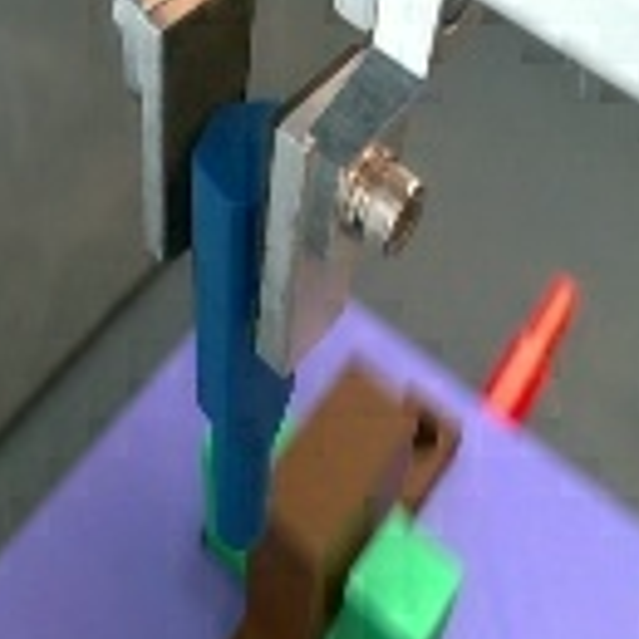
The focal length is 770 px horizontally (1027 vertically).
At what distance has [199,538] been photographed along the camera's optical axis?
333 millimetres

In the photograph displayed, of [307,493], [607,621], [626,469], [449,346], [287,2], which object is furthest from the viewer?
[287,2]

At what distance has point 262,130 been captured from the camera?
150 millimetres

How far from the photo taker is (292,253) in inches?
5.06

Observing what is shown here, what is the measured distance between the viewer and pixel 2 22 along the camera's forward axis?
16.71 inches

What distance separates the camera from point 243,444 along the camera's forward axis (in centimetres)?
17.9

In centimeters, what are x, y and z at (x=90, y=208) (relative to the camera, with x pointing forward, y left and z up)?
(45.6, 13.8, 5.0)

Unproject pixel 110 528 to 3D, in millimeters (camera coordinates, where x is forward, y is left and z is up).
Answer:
(332, 93, -70)

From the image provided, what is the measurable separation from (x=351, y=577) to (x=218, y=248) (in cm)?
14.9

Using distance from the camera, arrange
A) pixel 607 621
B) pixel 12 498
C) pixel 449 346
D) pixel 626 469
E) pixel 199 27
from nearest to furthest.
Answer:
pixel 199 27 < pixel 607 621 < pixel 12 498 < pixel 626 469 < pixel 449 346

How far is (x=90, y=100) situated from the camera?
46.0 cm

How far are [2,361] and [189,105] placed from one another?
0.31m

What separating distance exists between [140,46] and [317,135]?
0.04 m

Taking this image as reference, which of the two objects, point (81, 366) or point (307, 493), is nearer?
point (307, 493)

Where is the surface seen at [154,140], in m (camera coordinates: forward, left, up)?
(0.144, 0.031, 0.025)

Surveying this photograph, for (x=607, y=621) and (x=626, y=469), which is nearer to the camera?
(x=607, y=621)

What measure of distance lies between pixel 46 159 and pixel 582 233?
34.0 centimetres

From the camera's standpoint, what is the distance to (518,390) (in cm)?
43.6

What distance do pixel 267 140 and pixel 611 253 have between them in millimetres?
425

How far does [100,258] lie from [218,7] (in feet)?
1.10

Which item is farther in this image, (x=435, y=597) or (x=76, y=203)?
(x=76, y=203)

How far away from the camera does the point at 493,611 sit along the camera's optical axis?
32.9cm

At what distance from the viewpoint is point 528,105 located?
1.972ft
